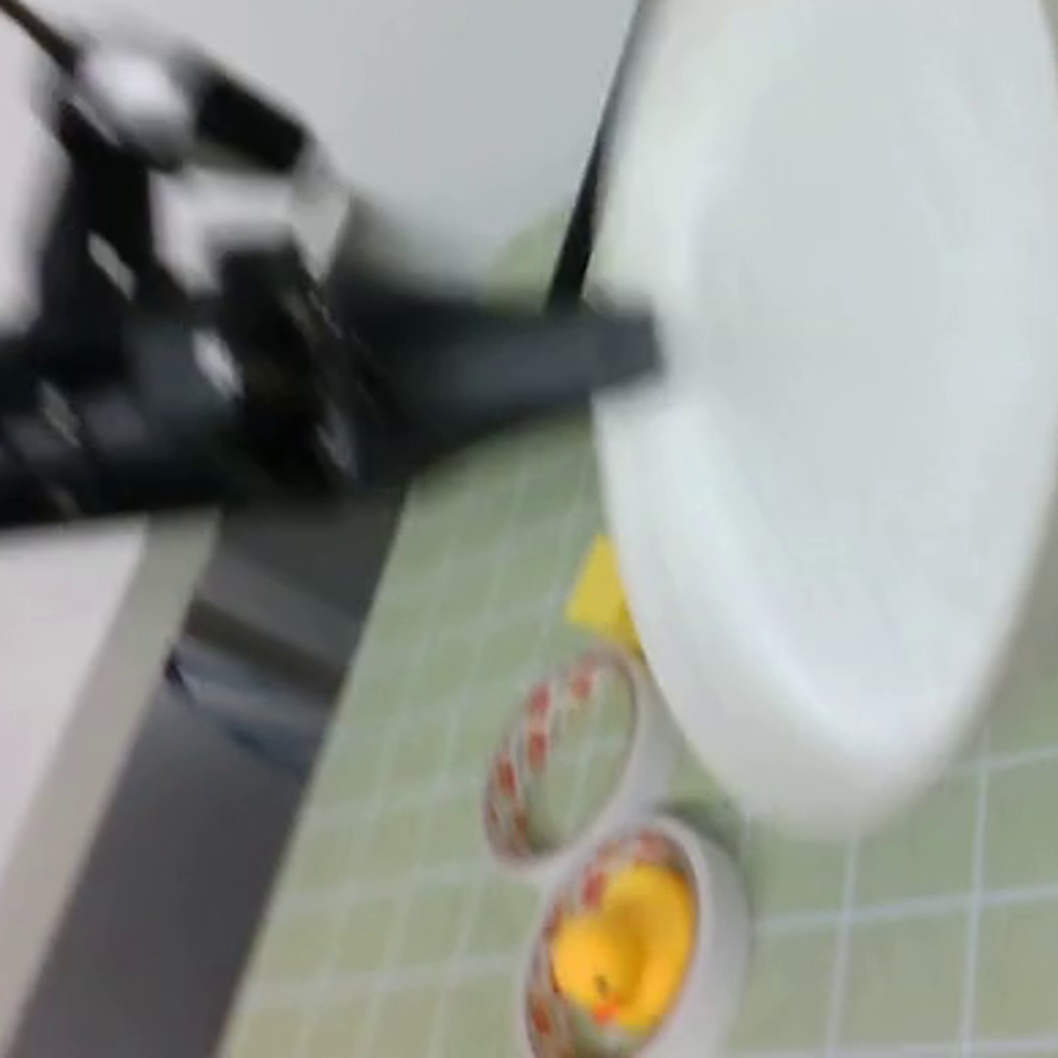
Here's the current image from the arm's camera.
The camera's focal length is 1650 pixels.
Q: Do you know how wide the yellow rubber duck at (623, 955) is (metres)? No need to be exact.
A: About 0.05 metres, judging by the image.
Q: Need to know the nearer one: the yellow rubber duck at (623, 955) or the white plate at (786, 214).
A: The white plate, by the look of it.
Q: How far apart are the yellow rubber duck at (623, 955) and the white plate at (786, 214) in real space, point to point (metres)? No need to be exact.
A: approx 0.27 metres
